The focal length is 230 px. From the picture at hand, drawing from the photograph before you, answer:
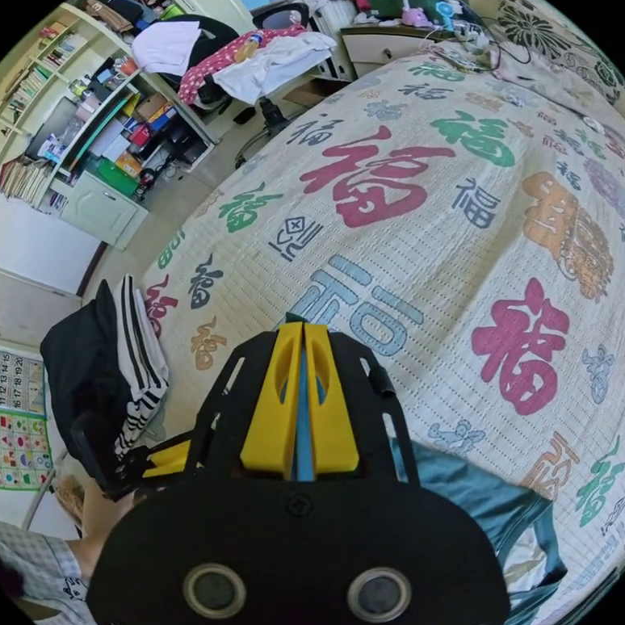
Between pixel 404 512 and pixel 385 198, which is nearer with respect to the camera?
pixel 404 512

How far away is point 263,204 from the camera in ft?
1.134

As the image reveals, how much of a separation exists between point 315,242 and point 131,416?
39.7 cm

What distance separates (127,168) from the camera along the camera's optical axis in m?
1.260

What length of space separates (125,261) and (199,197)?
86.3 cm

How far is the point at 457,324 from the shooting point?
8.01 inches

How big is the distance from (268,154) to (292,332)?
0.466 meters

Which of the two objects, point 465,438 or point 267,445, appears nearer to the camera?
point 267,445

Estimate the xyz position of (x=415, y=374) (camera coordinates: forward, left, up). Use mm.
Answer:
(206, -102, -59)

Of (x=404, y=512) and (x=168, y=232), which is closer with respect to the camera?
(x=404, y=512)

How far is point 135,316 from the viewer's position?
1.029ft

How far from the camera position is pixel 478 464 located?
15.8cm

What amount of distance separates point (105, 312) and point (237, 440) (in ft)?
1.355

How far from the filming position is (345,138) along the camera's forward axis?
0.349 meters

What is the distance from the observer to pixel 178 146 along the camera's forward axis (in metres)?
1.253

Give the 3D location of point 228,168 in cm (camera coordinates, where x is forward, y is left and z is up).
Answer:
(122.3, 51.7, 91.8)

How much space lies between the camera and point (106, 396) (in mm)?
234

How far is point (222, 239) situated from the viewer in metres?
0.350

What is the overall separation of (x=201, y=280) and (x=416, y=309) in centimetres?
31.3

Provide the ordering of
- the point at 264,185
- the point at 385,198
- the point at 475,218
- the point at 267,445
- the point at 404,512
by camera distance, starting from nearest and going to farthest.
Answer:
the point at 404,512 → the point at 267,445 → the point at 475,218 → the point at 385,198 → the point at 264,185

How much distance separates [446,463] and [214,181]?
64.07 inches

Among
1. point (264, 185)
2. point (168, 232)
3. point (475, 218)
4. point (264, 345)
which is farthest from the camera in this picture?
point (168, 232)

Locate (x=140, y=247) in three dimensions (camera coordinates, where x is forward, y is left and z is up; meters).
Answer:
(1.375, 1.279, 0.512)
